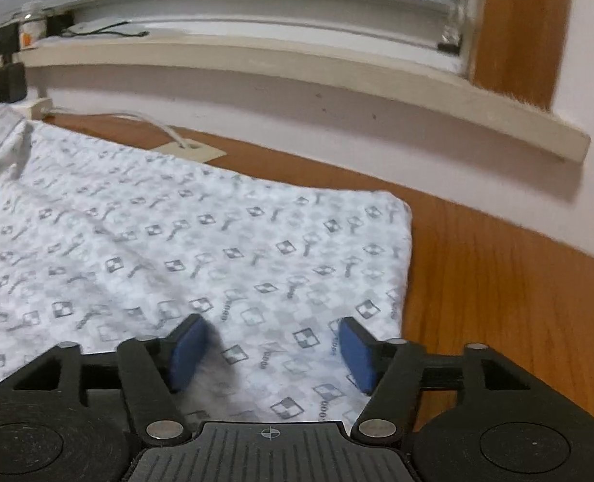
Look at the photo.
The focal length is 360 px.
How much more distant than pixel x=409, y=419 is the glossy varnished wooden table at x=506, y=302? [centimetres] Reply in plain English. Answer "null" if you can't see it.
14.5 cm farther.

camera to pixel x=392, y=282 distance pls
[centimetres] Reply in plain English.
19.2 cm.

